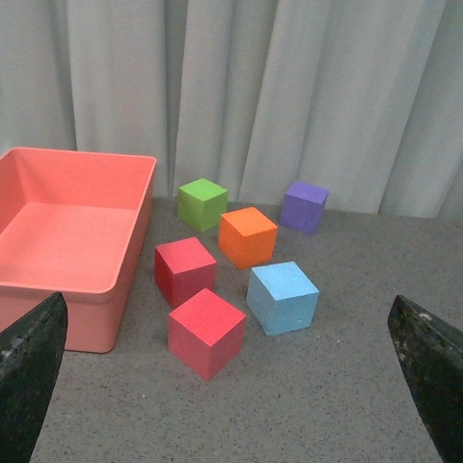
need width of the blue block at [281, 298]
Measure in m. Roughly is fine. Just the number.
0.09
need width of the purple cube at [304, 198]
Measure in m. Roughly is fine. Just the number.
0.06
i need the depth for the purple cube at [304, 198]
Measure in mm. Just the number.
629
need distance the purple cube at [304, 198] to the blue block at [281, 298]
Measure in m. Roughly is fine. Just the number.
0.25
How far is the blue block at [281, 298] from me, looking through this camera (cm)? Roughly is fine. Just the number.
43
